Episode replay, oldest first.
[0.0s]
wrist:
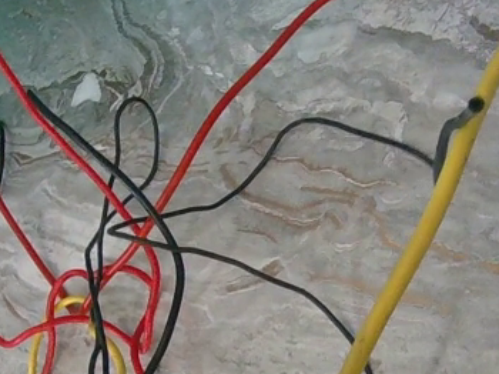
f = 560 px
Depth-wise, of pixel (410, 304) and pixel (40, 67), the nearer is pixel (410, 304).
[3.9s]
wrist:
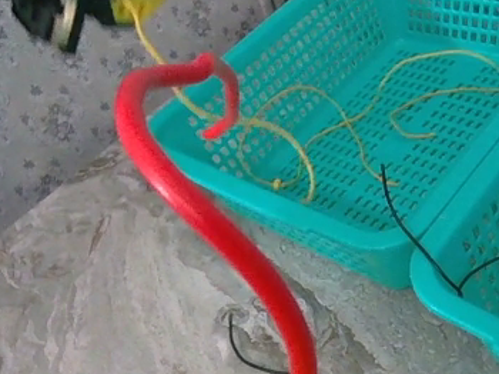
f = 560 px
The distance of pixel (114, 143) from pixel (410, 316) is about 422 millimeters.
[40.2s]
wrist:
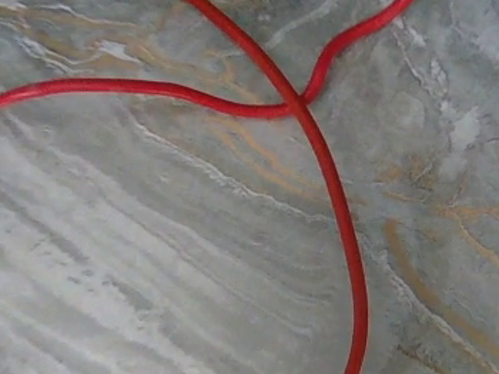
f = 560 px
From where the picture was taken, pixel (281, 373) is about 129 millimeters away.
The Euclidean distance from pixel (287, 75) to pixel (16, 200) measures 75 millimeters.
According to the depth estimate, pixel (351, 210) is 129 millimeters from the camera.
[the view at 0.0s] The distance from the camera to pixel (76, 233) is 261 millimeters.
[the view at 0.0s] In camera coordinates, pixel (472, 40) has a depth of 181 millimeters.
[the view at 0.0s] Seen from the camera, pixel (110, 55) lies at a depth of 290 millimeters.
